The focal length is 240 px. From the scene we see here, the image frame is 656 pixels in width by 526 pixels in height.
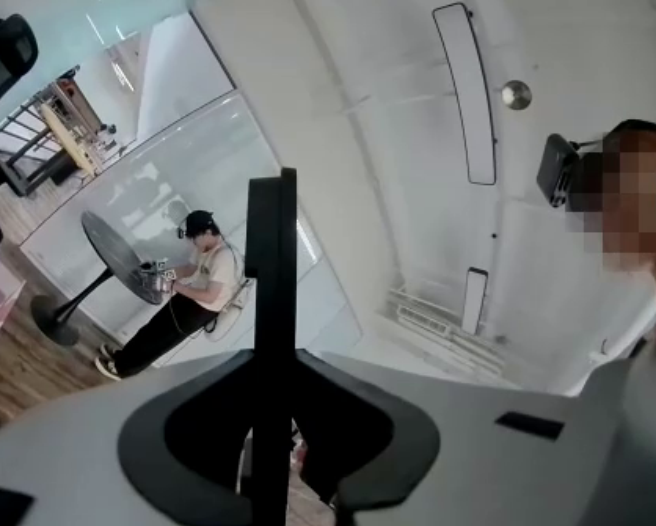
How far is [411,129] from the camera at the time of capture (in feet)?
6.924

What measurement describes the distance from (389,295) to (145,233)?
375.6 cm

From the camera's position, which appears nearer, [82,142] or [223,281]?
[223,281]

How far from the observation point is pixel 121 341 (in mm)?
1623

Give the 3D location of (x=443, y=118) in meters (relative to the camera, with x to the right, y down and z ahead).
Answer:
(1.051, -1.194, 1.824)

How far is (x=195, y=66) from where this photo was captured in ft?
5.184

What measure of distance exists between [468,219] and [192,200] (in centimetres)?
270.4

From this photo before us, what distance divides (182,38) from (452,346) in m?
4.879

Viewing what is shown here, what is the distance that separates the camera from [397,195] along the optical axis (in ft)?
9.464

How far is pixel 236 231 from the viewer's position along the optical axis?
2176 mm

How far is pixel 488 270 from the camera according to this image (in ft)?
8.569

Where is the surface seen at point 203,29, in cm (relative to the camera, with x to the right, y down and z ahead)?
(-93.9, -199.1, 126.0)

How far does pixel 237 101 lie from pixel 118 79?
228.6 cm

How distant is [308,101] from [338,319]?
2.921m

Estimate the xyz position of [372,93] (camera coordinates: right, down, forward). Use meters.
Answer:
(0.520, -1.648, 2.063)

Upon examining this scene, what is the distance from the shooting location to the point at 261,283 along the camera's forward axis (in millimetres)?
96

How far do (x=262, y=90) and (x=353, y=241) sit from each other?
2.132m

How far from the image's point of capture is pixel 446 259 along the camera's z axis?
3.008 meters

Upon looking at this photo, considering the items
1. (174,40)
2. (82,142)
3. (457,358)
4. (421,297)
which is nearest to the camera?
(174,40)

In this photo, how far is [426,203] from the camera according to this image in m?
2.660

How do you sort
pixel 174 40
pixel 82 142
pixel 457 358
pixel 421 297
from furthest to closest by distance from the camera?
pixel 421 297, pixel 457 358, pixel 82 142, pixel 174 40

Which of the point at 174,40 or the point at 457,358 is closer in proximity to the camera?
the point at 174,40
